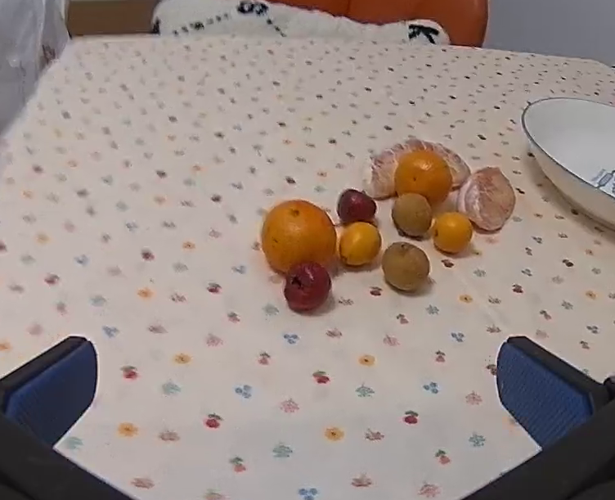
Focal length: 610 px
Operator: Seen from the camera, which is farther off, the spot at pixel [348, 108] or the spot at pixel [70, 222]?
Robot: The spot at pixel [348, 108].
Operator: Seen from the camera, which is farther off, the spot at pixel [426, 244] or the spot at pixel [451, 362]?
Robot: The spot at pixel [426, 244].
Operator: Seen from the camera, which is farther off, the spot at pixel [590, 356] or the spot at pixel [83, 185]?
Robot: The spot at pixel [83, 185].
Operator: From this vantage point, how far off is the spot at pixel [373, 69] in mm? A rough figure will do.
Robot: Around 611mm.
